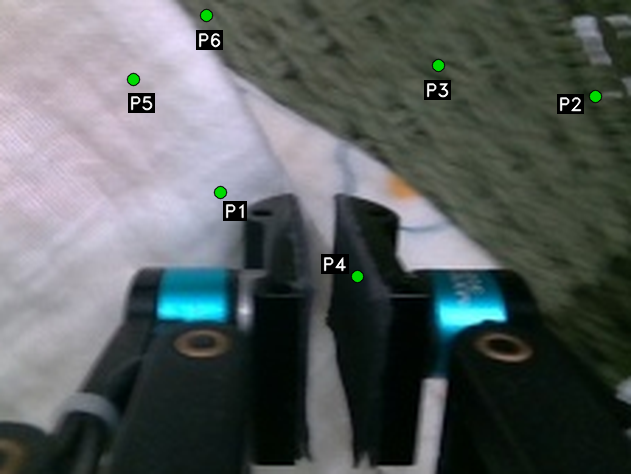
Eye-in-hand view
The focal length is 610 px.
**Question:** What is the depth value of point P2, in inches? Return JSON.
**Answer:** {"result_in": 5.5}

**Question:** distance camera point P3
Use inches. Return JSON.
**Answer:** {"result_in": 5.0}

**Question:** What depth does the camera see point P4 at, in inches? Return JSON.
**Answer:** {"result_in": 3.5}

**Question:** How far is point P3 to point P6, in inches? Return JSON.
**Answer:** {"result_in": 1.9}

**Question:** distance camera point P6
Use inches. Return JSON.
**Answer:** {"result_in": 4.4}

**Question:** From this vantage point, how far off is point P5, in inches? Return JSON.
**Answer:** {"result_in": 4.3}

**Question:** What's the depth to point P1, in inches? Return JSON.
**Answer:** {"result_in": 4.1}

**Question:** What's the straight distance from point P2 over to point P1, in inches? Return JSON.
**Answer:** {"result_in": 3.5}

